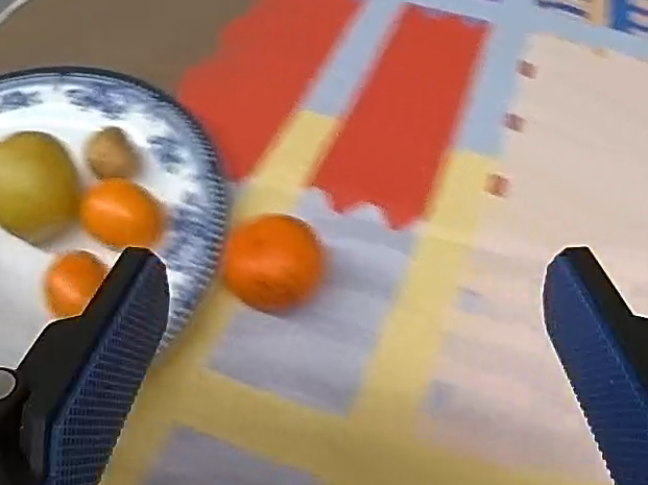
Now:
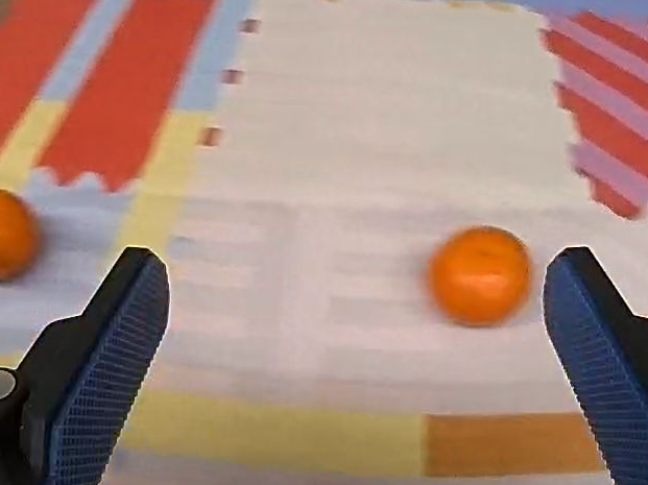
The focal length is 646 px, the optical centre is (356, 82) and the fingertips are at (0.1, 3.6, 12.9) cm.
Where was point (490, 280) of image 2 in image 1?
out of view
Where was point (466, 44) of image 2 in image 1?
out of view
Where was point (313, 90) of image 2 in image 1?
[593, 151]
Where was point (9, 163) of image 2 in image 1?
[275, 177]
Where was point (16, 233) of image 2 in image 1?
[305, 265]
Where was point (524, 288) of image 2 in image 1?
out of view
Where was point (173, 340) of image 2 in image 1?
[459, 398]
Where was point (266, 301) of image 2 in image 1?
[550, 369]
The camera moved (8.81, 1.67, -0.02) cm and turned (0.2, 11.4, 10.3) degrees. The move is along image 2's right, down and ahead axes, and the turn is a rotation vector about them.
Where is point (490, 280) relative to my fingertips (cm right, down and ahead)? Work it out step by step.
Match in image 1: out of view, so can't triangulate
Depth by eye: about 22.4 cm
Right of the camera: about 4.9 cm
Down from the camera: about 7.2 cm
Offset = (right, down, depth) - fingertips = (4.9, 7.2, 22.4) - (0.1, 3.6, 12.9) = (4.8, 3.6, 9.5) cm
Is that point where the fingertips would close? no
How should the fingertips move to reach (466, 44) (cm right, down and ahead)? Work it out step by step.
Match in image 1: out of view, so can't triangulate
Depth by eye: about 38.4 cm
Right of the camera = (x - centre x) * depth / focal length = (466 - 356) * 38.4 / 646 = 6.5 cm
Down from the camera = (y - centre y) * depth / focal length = (44 - 82) * 38.4 / 646 = -2.3 cm
Offset = (right, down, depth) - fingertips = (6.5, -2.3, 38.4) - (0.1, 3.6, 12.9) = (6.4, -5.9, 25.5) cm
Is that point where the fingertips would close? no
